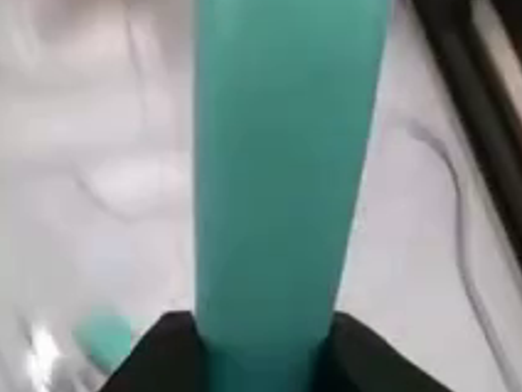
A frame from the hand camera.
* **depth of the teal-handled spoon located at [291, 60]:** 7 cm
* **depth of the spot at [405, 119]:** 43 cm
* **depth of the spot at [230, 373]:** 9 cm
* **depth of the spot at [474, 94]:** 43 cm
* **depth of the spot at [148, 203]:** 38 cm
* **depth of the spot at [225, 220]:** 8 cm
